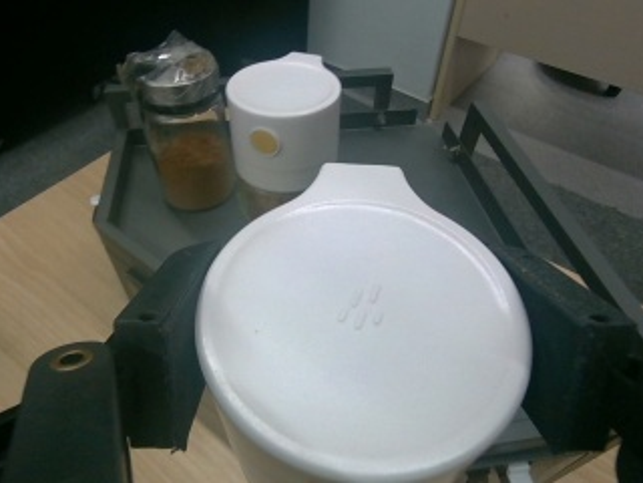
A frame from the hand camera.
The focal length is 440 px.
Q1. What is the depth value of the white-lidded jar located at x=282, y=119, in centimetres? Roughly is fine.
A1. 22 centimeters

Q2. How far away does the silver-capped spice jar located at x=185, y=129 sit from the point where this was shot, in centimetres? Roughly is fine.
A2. 31 centimeters

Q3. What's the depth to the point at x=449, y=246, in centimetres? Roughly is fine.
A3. 9 centimeters

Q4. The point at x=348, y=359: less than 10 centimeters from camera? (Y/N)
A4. Y

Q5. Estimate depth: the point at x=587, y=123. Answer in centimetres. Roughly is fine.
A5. 182 centimeters

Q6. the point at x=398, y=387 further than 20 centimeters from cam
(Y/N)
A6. N

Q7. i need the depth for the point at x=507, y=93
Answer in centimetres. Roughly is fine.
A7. 196 centimeters

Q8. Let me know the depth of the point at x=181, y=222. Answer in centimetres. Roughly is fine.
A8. 35 centimeters

